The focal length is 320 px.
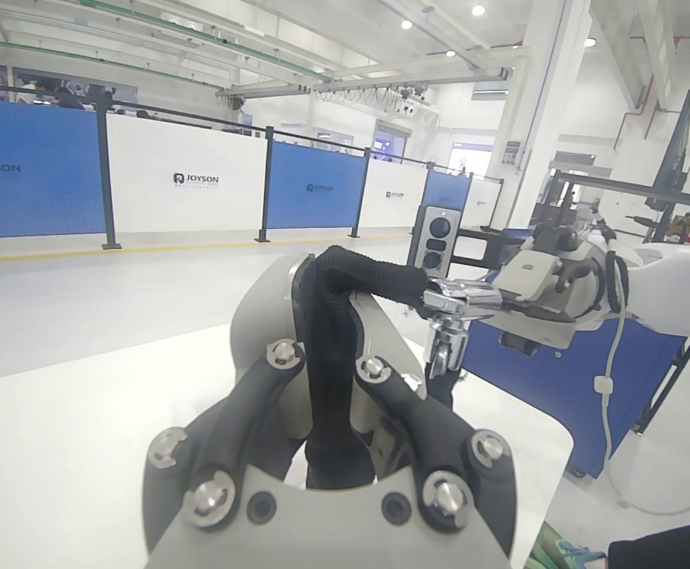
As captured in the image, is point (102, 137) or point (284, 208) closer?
point (102, 137)

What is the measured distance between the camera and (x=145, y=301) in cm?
197.0

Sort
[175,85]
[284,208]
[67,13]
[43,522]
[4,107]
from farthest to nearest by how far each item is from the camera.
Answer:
[175,85]
[67,13]
[284,208]
[4,107]
[43,522]

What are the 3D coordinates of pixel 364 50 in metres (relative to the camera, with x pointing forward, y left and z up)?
(6.777, -0.426, 5.064)

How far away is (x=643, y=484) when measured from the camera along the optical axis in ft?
4.27

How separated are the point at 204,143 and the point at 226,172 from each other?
322 mm

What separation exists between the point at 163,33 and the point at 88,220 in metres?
5.33

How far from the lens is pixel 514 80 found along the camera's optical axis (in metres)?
5.46

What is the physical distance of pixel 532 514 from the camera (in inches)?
14.13

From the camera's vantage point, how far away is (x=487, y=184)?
18.874 feet

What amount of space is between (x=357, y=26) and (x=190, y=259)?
632.0 centimetres

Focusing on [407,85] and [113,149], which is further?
[407,85]

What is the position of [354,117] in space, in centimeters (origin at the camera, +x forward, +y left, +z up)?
(705.7, -21.5, 371.9)

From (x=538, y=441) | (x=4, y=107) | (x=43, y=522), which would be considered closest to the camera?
(x=43, y=522)

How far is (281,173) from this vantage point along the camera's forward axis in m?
3.41

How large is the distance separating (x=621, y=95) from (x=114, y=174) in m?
9.27

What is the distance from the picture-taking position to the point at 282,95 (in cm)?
684.1

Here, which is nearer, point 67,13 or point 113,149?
point 113,149

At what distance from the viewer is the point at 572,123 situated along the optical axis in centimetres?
706.6

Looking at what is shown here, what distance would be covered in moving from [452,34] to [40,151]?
633.5 cm

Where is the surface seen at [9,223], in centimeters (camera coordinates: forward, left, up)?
(216.7, 253.5, 46.5)

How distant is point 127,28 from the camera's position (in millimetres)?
5404

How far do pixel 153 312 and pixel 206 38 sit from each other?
20.571 feet
